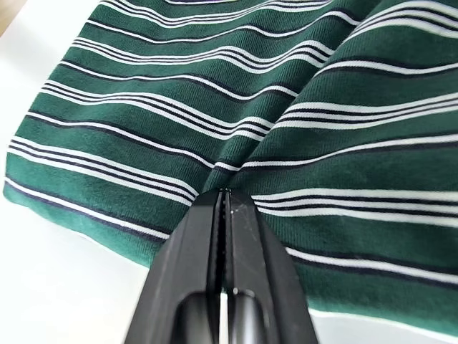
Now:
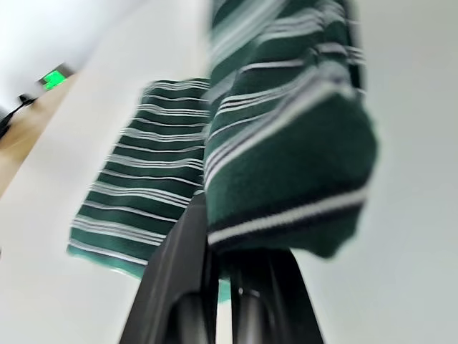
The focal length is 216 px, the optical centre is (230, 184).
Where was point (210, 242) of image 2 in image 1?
moved
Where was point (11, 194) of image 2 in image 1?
out of view
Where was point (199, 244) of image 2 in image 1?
on the gripper
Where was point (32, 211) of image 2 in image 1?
out of view
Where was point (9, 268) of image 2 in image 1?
out of view
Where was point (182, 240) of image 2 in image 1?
on the gripper
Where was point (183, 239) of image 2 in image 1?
on the gripper
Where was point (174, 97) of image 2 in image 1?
out of view
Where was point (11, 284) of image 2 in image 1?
out of view
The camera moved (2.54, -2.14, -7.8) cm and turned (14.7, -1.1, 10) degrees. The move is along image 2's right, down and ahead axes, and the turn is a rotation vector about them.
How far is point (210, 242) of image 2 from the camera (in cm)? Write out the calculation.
Match in image 1: it moved, so can't triangulate
Depth by eye: about 5.9 cm
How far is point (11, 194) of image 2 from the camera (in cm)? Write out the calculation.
Match in image 1: out of view, so can't triangulate
Depth by eye: about 38.1 cm
